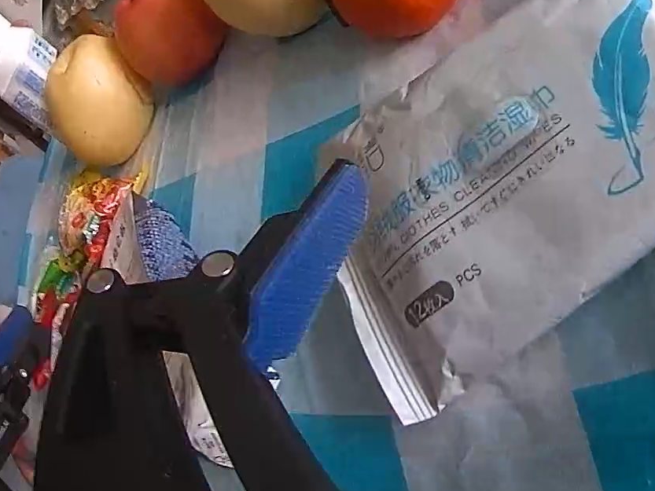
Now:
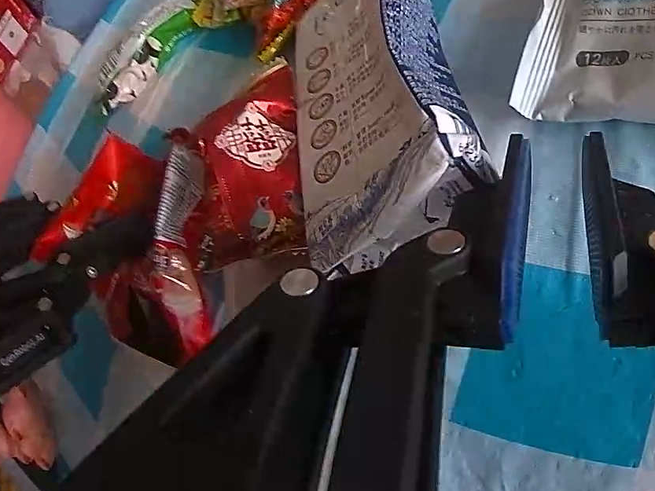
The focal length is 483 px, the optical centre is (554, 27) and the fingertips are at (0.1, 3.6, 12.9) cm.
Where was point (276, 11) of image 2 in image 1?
[91, 247]
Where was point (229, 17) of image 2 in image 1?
[75, 260]
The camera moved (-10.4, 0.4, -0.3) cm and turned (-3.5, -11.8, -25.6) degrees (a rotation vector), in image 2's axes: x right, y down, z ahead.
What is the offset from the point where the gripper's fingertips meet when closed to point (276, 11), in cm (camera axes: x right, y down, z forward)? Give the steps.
In image 1: (91, 247)
Lens distortion: too large to triangulate
Depth by eye ≈ 19.9 cm
Right of the camera ≈ -13.0 cm
Down from the camera ≈ -0.7 cm
Offset = (right, down, depth) − fingertips = (-13.0, -0.7, 19.9) − (0.1, 3.6, 12.9) = (-13.1, -4.3, 7.0) cm
Would closing now pinch that exact spot? no
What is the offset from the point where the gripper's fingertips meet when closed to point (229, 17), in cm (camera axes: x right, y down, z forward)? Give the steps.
In image 1: (75, 260)
Lens distortion: too large to triangulate
Depth by eye ≈ 21.6 cm
Right of the camera ≈ -17.4 cm
Down from the camera ≈ -0.5 cm
Offset = (right, down, depth) − fingertips = (-17.4, -0.5, 21.6) − (0.1, 3.6, 12.9) = (-17.5, -4.1, 8.7) cm
Would closing now pinch that exact spot? no
